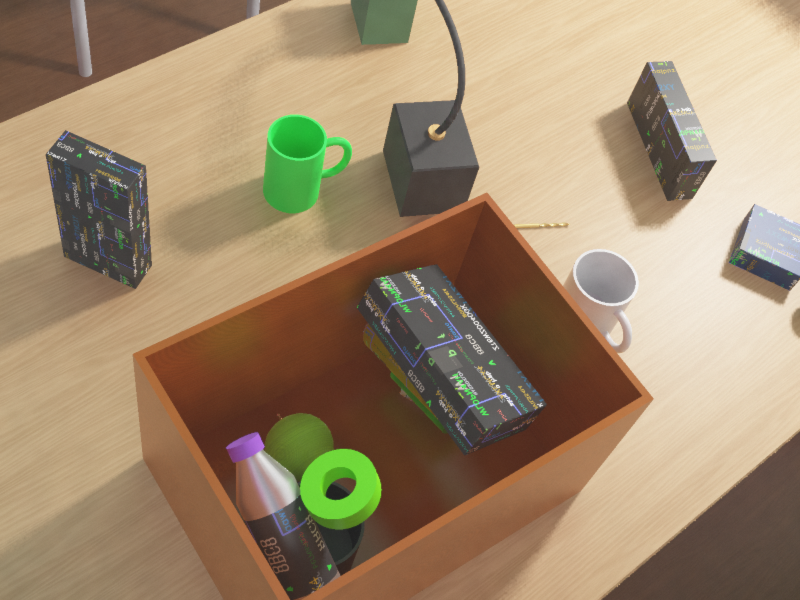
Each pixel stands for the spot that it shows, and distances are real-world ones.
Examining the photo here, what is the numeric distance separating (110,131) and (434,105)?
0.39 meters

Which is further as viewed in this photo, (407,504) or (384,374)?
(384,374)

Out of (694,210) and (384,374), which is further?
(694,210)

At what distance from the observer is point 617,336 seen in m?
1.27

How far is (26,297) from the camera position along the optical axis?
1.17 meters

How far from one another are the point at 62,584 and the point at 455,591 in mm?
378

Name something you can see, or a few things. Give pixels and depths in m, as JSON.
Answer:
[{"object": "box", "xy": [670, 131], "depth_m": 1.367}]

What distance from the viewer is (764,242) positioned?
1.34 meters

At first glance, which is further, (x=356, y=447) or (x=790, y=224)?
(x=790, y=224)

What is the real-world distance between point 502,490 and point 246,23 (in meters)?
0.81

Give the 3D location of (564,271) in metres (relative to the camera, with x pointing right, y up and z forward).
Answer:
(0.199, 0.034, 1.308)

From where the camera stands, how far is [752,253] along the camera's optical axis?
1328 mm

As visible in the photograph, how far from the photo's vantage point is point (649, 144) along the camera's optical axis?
4.672 ft

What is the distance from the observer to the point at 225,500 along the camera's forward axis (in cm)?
86.0

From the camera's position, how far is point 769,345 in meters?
1.30

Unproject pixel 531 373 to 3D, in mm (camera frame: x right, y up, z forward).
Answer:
(137, -77, 1128)

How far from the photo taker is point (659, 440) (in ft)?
3.96

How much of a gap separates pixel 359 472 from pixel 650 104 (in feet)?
2.38
